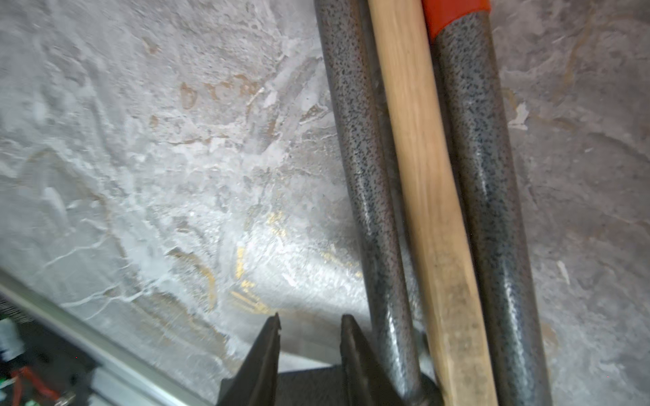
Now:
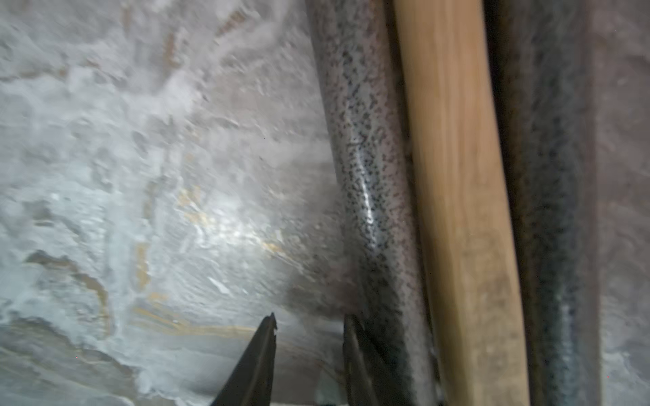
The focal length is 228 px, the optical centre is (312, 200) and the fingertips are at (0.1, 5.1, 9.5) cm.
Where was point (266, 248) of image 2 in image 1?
[324, 256]
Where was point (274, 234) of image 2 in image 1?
[329, 246]
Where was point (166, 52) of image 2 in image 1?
[269, 129]
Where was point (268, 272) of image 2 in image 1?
[324, 273]
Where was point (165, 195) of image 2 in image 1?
[259, 216]
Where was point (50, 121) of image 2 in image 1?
[196, 168]
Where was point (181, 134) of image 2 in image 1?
[273, 178]
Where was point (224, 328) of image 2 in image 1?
[290, 311]
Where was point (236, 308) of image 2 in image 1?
[300, 297]
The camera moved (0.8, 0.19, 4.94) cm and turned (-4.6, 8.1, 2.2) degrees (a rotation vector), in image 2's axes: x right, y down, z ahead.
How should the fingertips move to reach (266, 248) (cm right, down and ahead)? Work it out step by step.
Same point in image 1: (324, 256)
Lens distortion: small
Corrected for the turn = (324, 256) rotated by (4.6, -8.1, -2.2) degrees = (294, 237)
Disparity in x = 294 - 266 = 28 px
Pixels from centre = 294 - 312 = -18 px
Depth = (focal length * move right - pixels from centre * move ahead) / disparity = (228 * 0.8 - (-18) * 4.94) / 28 = (182.4 - (-88.92)) / 28 = 271.32 / 28 = 9.7 cm
Right of the camera = (x - centre x) * depth / focal length = (266 - 312) * 9.7 / 228 = -2.0 cm
Down from the camera = (y - centre y) * depth / focal length = (248 - 200) * 9.7 / 228 = 2.0 cm
From the fingertips = (right, down, depth) - fingertips = (-2.0, 2.0, 9.7) - (0.1, 5.1, 9.5) = (-2.1, -3.1, 0.2) cm
Between the fingers? no
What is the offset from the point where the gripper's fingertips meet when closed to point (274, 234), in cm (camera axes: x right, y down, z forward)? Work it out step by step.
Same point in image 1: (329, 246)
Lens distortion: small
Corrected for the turn = (329, 246) rotated by (4.6, -8.1, -2.2) degrees = (298, 227)
Disparity in x = 298 - 274 = 24 px
Pixels from centre = 298 - 312 = -14 px
Depth = (focal length * move right - pixels from centre * move ahead) / disparity = (228 * 0.8 - (-14) * 4.94) / 24 = (182.4 - (-69.16)) / 24 = 251.56 / 24 = 10.5 cm
Right of the camera = (x - centre x) * depth / focal length = (274 - 312) * 10.5 / 228 = -1.8 cm
Down from the camera = (y - centre y) * depth / focal length = (234 - 200) * 10.5 / 228 = 1.6 cm
From the fingertips = (right, down, depth) - fingertips = (-1.8, 1.6, 10.5) - (0.1, 5.1, 9.5) = (-1.9, -3.5, 1.0) cm
Between the fingers? no
